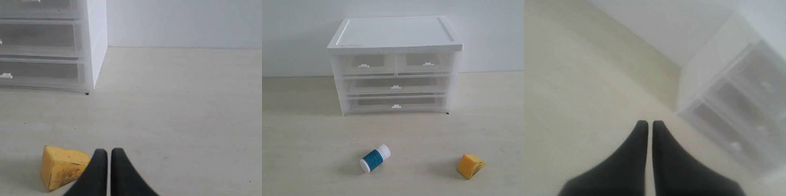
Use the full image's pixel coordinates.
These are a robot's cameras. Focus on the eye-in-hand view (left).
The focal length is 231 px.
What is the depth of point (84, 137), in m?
0.374
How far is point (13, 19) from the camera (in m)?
0.408
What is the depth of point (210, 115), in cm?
41.2
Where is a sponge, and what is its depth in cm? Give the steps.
Pixel: (62, 166)
Endpoints: (61, 187), (67, 149)
Span in the image = √((67 - 61)² + (187 - 149)²) = 38 px
Physical span ≈ 4.8 cm
Depth = focal length · physical span / span in the image = 231 · 4.8 / 38 = 29.2 cm
